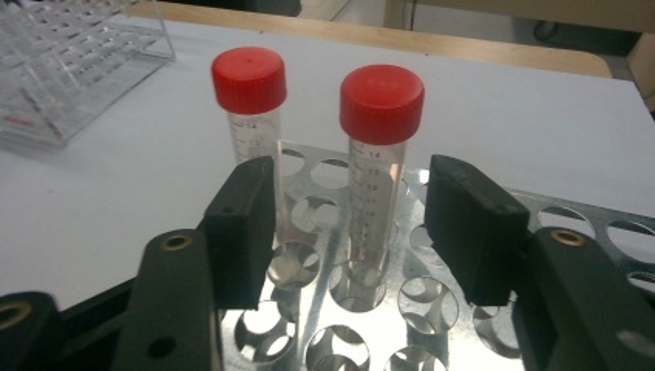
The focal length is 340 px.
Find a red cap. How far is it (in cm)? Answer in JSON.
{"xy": [383, 93], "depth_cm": 8.1}
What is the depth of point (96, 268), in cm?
20.1
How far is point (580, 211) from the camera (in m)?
0.132
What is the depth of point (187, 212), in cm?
22.8
